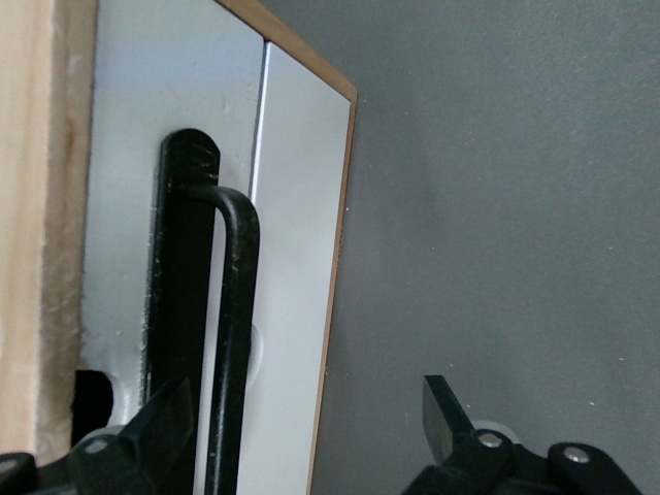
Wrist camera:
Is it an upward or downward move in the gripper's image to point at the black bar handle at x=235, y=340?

up

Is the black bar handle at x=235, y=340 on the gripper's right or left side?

left

